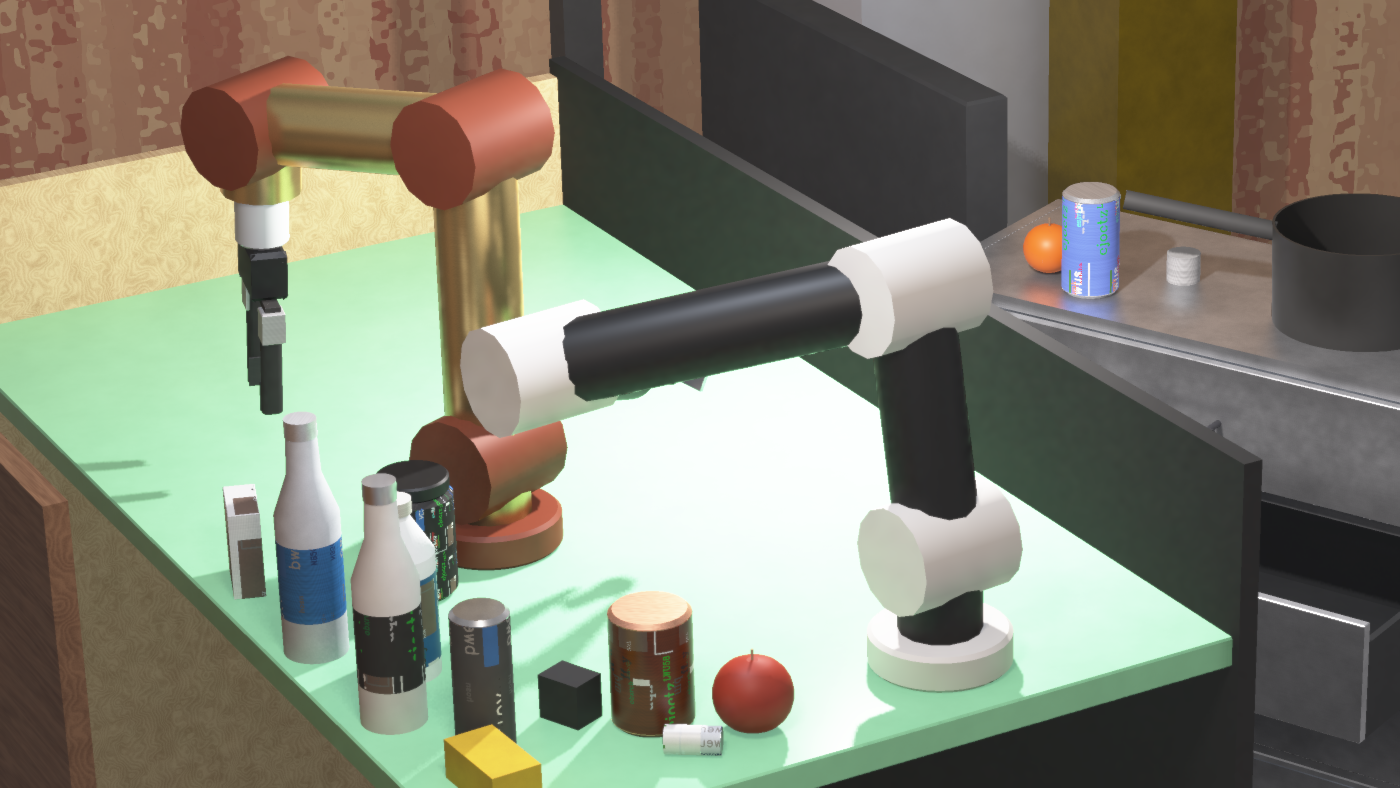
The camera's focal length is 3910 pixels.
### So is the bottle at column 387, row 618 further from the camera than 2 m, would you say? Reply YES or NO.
YES.

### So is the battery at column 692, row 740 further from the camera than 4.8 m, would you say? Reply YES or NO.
NO.

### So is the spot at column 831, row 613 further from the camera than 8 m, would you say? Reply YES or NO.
NO.

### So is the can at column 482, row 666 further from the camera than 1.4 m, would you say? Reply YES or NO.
YES.

